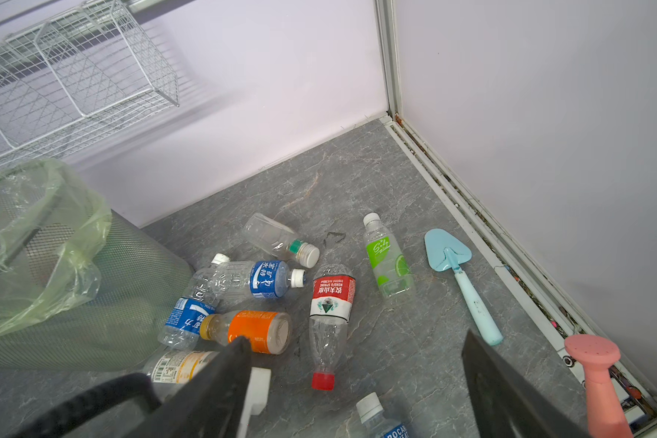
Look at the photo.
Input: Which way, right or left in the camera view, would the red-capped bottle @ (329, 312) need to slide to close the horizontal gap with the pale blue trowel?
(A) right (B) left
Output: A
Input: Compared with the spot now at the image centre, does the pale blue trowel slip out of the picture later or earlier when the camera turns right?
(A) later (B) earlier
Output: A
